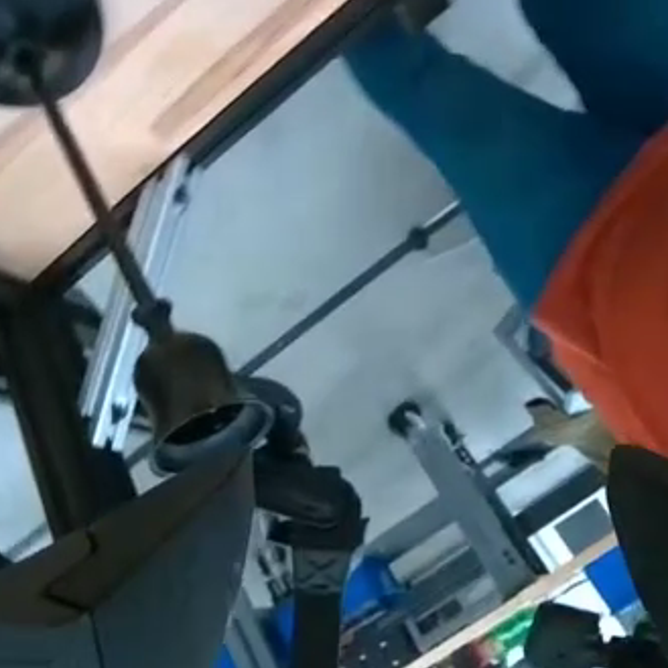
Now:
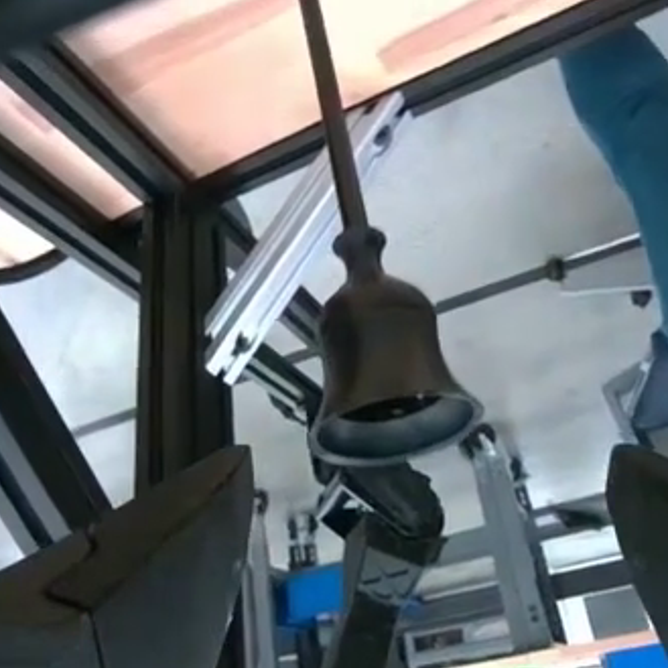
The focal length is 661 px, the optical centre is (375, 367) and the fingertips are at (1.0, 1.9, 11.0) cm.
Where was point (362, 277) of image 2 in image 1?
[158, 338]
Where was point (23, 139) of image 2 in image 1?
out of view
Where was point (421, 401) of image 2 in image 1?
[224, 413]
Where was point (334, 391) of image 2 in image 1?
[156, 426]
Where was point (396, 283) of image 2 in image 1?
[185, 334]
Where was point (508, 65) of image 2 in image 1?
[265, 104]
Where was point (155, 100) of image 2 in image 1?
out of view
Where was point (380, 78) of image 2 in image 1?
[160, 148]
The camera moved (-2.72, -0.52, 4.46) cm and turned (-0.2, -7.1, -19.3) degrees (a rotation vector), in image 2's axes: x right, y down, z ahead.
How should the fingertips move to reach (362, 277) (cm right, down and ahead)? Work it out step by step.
In image 1: (158, 338)
Lens distortion: small
Without the rotation = (158, 338) rotated by (0.2, 7.1, 19.3) degrees = (265, 282)
Disparity in x = 265 - 362 = -97 px
Pixels from centre = 265 - 375 = -110 px
Depth = (focal length * move right - pixels from centre * move ahead) / disparity = (661 * (-2.72) - (-110) * 4.46) / (-97) = (-1797.92 - (-490.6)) / (-97) = -1307.32 / (-97) = 13.5 cm
Right of the camera = (x - centre x) * depth / focal length = (362 - 375) * 13.5 / 661 = -0.3 cm
Down from the camera = (y - centre y) * depth / focal length = (277 - 367) * 13.5 / 661 = -1.8 cm
Offset = (right, down, depth) - fingertips = (-0.3, -1.8, 13.5) - (1.0, 1.9, 11.0) = (-1.3, -3.7, 2.5) cm
Would closing now pinch that exact spot? no
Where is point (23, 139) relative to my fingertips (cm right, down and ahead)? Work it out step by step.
In image 1: out of view, so can't triangulate
Estimated depth ≈ 28.6 cm
Right of the camera ≈ -15.4 cm
Down from the camera ≈ -10.0 cm
Offset = (right, down, depth) - fingertips = (-15.4, -10.0, 28.6) - (1.0, 1.9, 11.0) = (-16.4, -11.9, 17.6) cm
Would closing now pinch that exact spot? no
